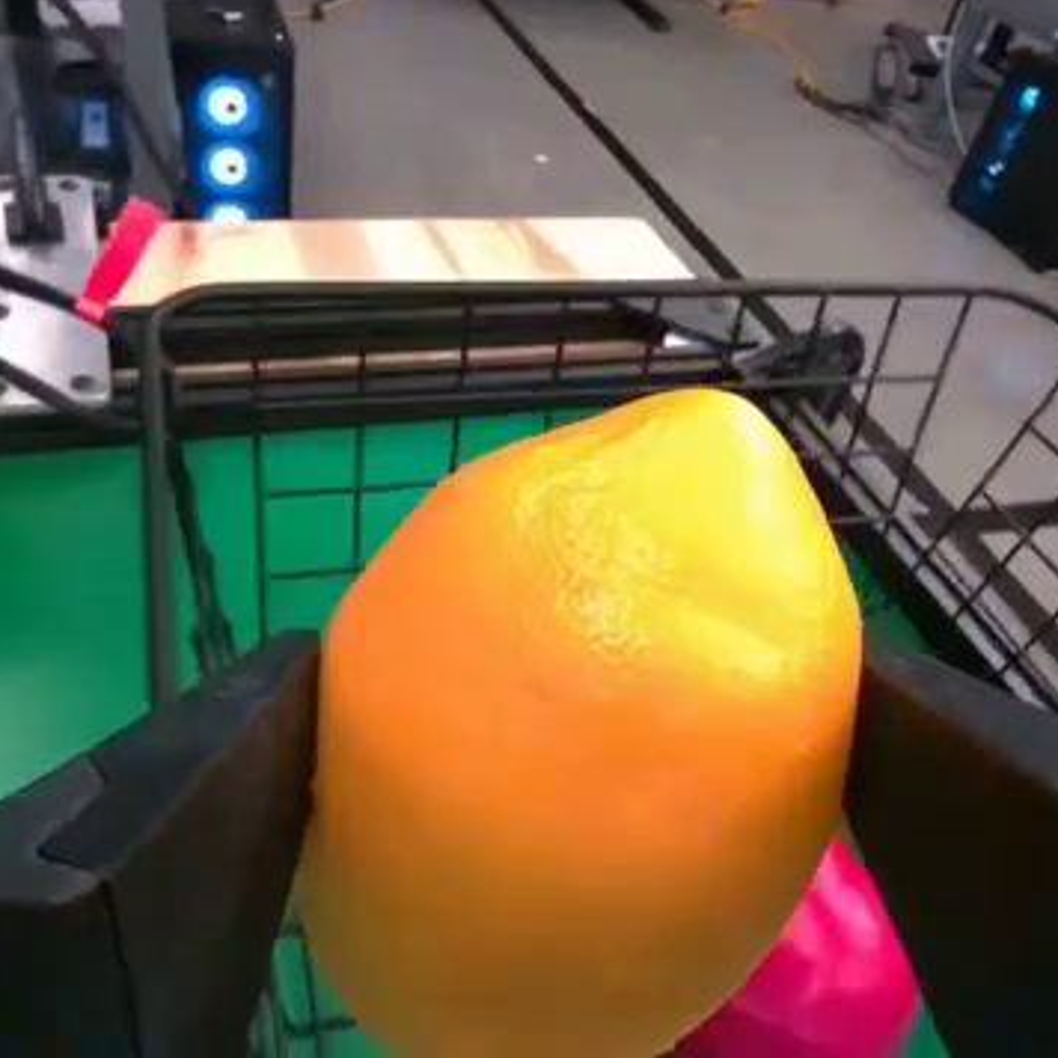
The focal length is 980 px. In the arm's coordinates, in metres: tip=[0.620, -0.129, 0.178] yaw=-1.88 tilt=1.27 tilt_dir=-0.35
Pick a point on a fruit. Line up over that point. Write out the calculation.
Fruit: at (589, 726)
Spot straight below the gripper: (597, 688)
Gap right in the picture: about -0.005 m
Gap up in the picture: about -0.017 m
Picture right, in the arm's axes = (cos(yaw), sin(yaw)) = (cos(-1.88), sin(-1.88)) = (-0.304, -0.953)
Picture up, in the arm's axes = (-sin(yaw), cos(yaw)) = (0.953, -0.304)
Move = gap right * picture right + gap up * picture up = -0.005 * (-0.304, -0.953) + (-0.017) * (0.953, -0.304) = (-0.015, 0.010) m
Target = tip + move = (0.620, -0.129) + (-0.015, 0.010) = (0.605, -0.119) m
Length of the move = sqrt((-0.015)^2 + 0.010^2) = 0.018 m
Lined up to begin with (within 0.02 m)? 0.018 < 0.02, so yes
